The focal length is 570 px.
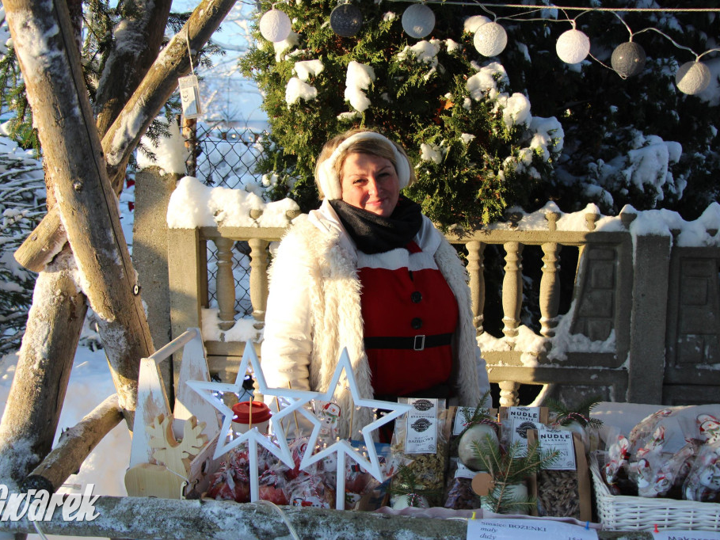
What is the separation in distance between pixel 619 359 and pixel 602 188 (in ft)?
3.87

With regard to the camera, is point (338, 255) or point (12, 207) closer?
point (338, 255)

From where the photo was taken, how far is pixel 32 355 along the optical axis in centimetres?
220

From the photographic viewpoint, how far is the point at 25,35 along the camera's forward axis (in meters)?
1.87

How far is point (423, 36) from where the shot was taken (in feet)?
10.5

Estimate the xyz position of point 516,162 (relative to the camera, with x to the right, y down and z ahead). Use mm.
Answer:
(901, -619, 3268)

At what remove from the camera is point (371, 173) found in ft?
7.12

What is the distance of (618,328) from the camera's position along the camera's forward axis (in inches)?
130

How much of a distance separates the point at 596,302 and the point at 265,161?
2411mm

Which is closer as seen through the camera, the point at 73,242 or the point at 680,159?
the point at 73,242

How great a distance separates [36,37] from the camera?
188 centimetres

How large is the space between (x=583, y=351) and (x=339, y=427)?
2001 mm

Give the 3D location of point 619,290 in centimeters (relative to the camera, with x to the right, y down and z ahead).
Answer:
(151, 12, 328)

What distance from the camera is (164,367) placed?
3690 mm

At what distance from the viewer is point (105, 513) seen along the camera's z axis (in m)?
1.37

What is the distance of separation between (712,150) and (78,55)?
14.1 feet

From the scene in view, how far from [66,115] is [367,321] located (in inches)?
48.7

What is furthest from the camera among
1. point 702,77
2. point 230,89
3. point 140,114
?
point 230,89

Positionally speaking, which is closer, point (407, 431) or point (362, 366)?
point (407, 431)

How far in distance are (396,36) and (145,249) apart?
82.8 inches

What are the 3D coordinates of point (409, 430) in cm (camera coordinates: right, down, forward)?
(13, 42, 150)

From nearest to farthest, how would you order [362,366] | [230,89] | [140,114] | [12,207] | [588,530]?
[588,530]
[362,366]
[140,114]
[12,207]
[230,89]

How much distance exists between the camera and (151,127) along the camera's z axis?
9.26 ft
